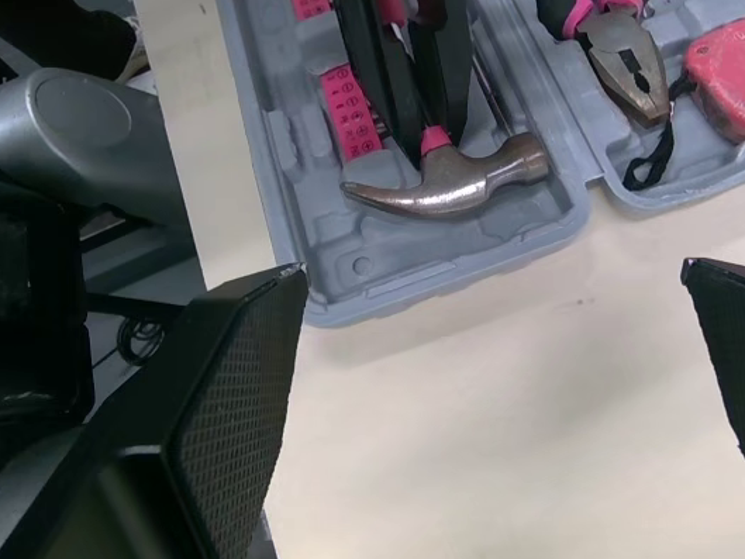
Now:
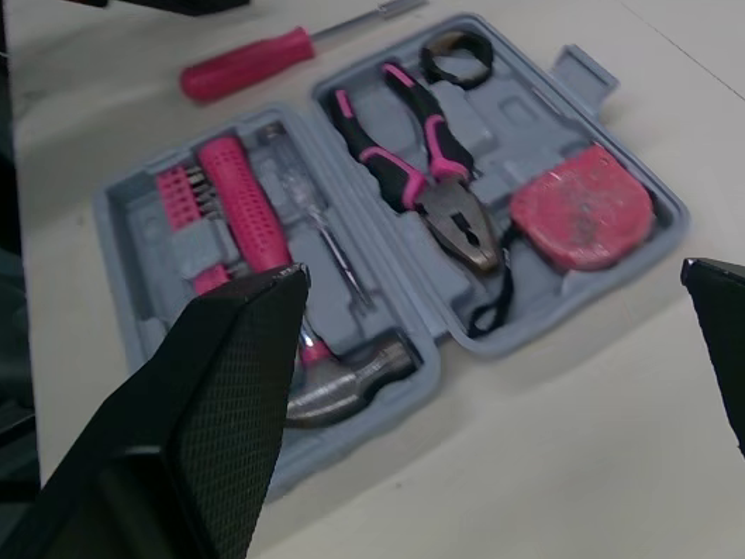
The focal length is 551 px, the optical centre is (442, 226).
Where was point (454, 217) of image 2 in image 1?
[622, 54]
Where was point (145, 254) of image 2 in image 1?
[264, 42]
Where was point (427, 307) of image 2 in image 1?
[580, 147]
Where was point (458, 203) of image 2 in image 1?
[629, 39]
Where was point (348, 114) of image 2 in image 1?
out of view
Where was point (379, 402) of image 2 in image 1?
[518, 236]
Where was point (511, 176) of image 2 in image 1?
[694, 19]
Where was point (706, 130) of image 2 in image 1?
out of view
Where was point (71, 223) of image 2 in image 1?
out of view
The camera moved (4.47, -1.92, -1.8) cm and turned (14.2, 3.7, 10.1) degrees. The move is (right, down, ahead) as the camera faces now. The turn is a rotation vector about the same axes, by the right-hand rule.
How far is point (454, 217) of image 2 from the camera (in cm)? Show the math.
Same point in image 1: (622, 54)
Lens distortion: small
Corrected for the turn = (622, 54) rotated by (-14.2, -3.7, -10.1) degrees = (557, 173)
Parallax in x = 557 - 454 = 103 px
Pixels from centre = 557 - 442 = 115 px
Depth = (focal length * move right - pixels from centre * move ahead) / parallax = (551 * 4.47 - 115 * (-1.8)) / 103 = (2462.97 - (-207)) / 103 = 2669.97 / 103 = 25.9 cm
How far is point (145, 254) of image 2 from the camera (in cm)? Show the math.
Same point in image 1: (264, 42)
Lens distortion: small
Corrected for the turn = (264, 42) rotated by (-14.2, -3.7, -10.1) degrees = (215, 218)
Parallax in x = 215 - 145 = 70 px
Pixels from centre = 215 - 442 = -227 px
Depth = (focal length * move right - pixels from centre * move ahead) / parallax = (551 * 4.47 - (-227) * (-1.8)) / 70 = (2462.97 - 408.6) / 70 = 2054.37 / 70 = 29.3 cm
